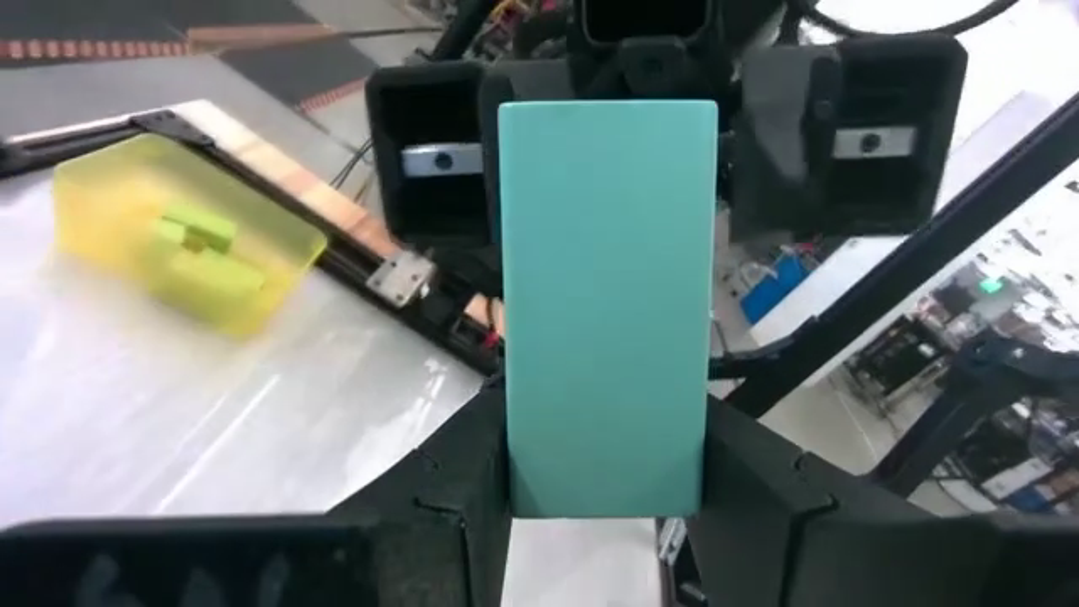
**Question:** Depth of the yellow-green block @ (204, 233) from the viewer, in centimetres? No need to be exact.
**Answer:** 51

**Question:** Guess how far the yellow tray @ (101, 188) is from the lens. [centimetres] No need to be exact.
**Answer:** 44

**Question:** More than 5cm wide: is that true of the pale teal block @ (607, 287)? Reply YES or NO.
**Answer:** NO.

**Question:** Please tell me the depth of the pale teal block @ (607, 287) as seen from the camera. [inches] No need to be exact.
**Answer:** 3

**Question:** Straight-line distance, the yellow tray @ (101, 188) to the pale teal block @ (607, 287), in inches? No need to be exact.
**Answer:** 21

